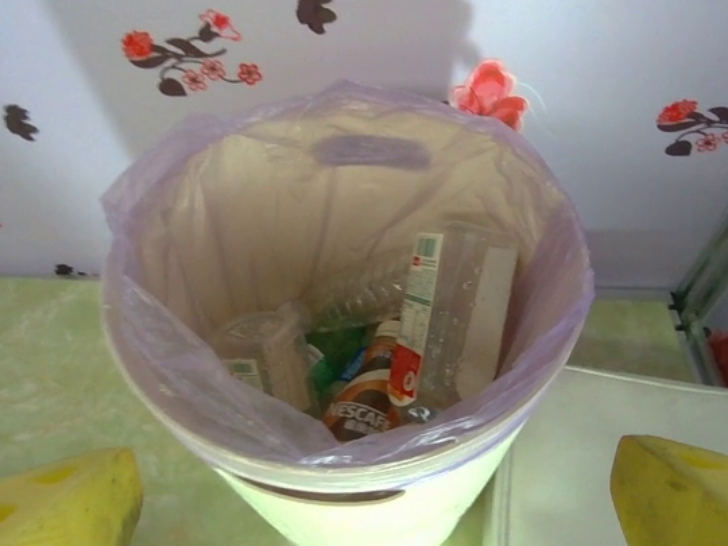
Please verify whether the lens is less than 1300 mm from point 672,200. yes
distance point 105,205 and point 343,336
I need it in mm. approximately 243 mm
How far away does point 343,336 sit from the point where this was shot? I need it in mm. approximately 477 mm
